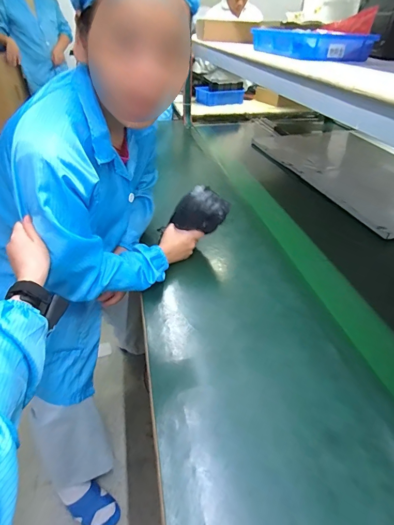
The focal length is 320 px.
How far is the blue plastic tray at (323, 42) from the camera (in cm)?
100.5
